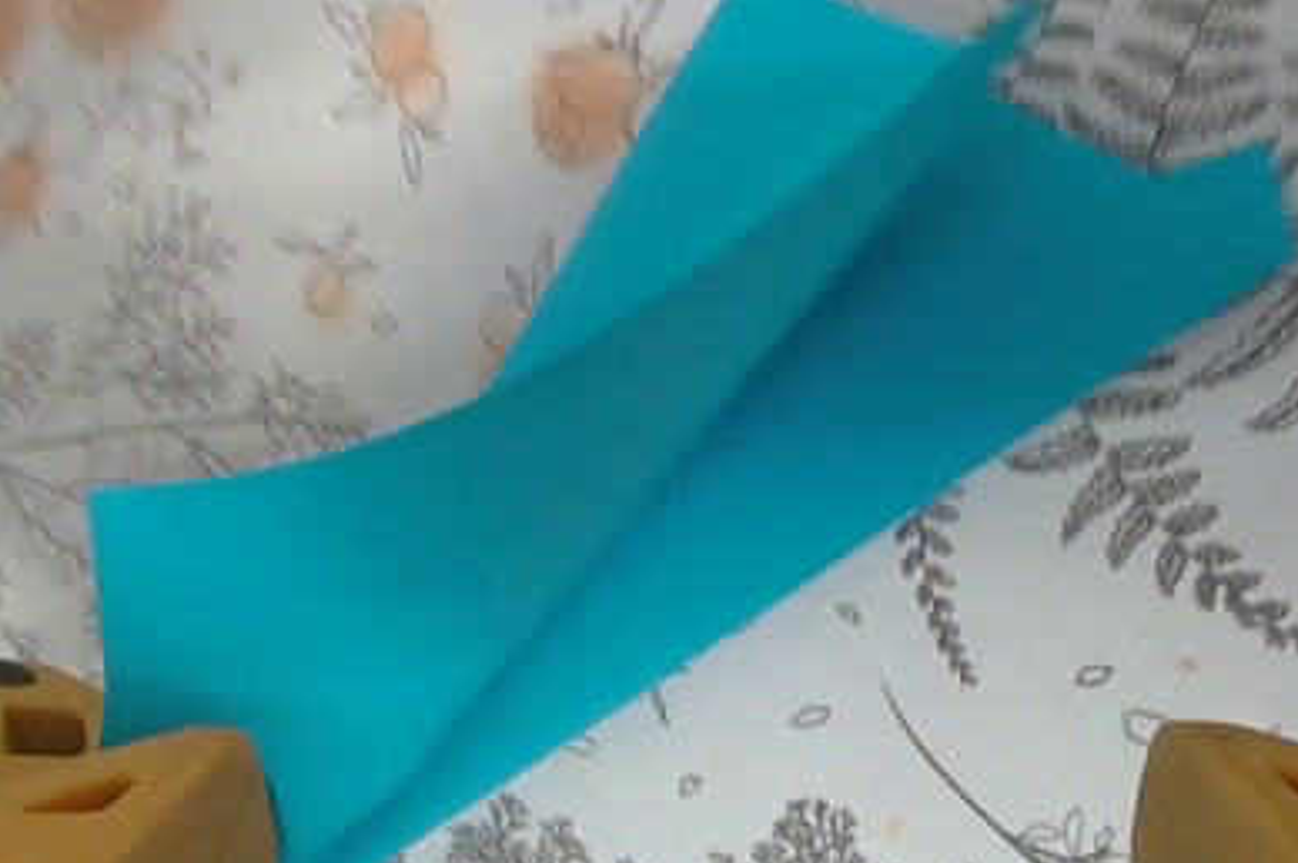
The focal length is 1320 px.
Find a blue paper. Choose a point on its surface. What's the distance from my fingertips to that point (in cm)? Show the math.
Where the fingertips would meet: at (703, 796), depth ≈ 9.4 cm
Blue paper: at (844, 275), depth ≈ 16.3 cm
Forward = object depth - fingertip depth = 16.3 - 9.4 = 6.9 cm
Right of the fingertips ≈ 1.8 cm
Down from the fingertips ≈ -3.9 cm
Straight-line distance = √(forward² + right² + down²) = √(6.9² + 1.8² + (-3.9)²) = 8.1 cm
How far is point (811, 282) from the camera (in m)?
0.161
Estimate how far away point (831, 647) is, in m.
0.169
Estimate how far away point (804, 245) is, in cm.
16.2
